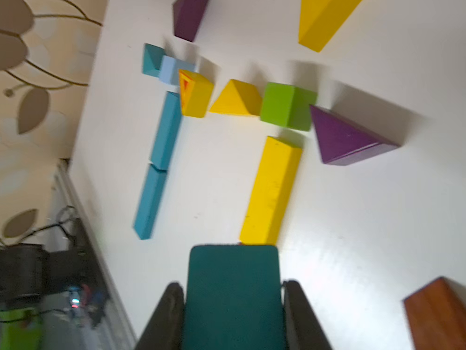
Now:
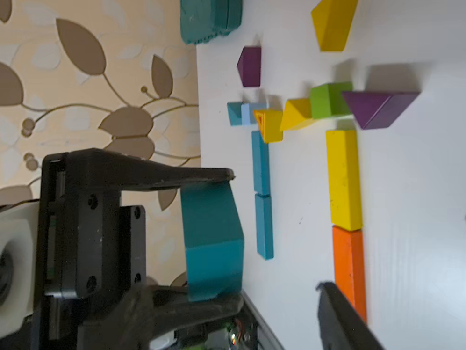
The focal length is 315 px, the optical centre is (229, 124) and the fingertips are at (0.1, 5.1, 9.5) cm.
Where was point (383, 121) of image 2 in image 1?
[346, 161]
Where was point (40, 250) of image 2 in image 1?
out of view
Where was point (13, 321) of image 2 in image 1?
out of view
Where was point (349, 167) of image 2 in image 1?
[282, 190]
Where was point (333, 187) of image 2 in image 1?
[254, 203]
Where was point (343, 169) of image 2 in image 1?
[275, 189]
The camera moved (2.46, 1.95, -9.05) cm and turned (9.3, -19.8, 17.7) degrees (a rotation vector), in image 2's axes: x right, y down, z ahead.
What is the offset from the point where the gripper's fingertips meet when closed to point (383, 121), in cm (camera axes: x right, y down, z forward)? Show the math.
Match in image 1: (346, 161)
Lens distortion: small
With the camera's turn undone = (346, 161) rotated by (-9.3, 19.8, -17.7) degrees = (516, 161)
Disparity in x = 516 − 383 = 133 px
Pixels from centre = 516 − 229 = 287 px
Depth = (focal length × move right − pixels from centre × move ahead) ÷ disparity = (315 × 2.46 − 287 × (-9.05)) ÷ 133 = (774.9 − (-2597.35)) ÷ 133 = 3372.25 ÷ 133 = 25.4 cm
Right of the camera = (x − centre x) × depth ÷ focal length = (383 − 229) × 25.4 ÷ 315 = 12.4 cm
Down from the camera = (y − centre y) × depth ÷ focal length = (121 − 124) × 25.4 ÷ 315 = -0.2 cm
Offset = (right, down, depth) − fingertips = (12.4, -0.2, 25.4) − (0.1, 5.1, 9.5) = (12.3, -5.3, 15.9) cm
Would closing now pinch that exact spot? no
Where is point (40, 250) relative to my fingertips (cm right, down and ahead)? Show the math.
Match in image 1: out of view, so can't triangulate
Estimated depth ≈ 16.7 cm
Right of the camera ≈ -10.0 cm
Down from the camera ≈ 6.3 cm
Offset = (right, down, depth) − fingertips = (-10.0, 6.3, 16.7) − (0.1, 5.1, 9.5) = (-10.1, 1.2, 7.2) cm
Would closing now pinch that exact spot? no
